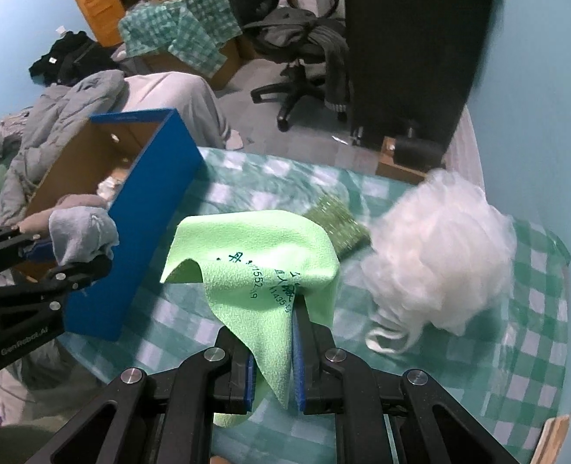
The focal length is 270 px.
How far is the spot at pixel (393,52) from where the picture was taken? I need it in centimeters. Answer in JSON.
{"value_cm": 75.8}
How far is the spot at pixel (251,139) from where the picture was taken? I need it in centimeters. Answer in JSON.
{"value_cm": 141.1}
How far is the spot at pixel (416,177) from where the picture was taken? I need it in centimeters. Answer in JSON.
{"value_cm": 108.8}
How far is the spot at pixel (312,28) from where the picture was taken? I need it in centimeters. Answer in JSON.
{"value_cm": 95.9}
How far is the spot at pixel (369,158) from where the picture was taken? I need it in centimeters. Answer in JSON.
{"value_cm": 125.9}
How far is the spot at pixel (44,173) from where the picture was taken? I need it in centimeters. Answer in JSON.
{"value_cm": 73.3}
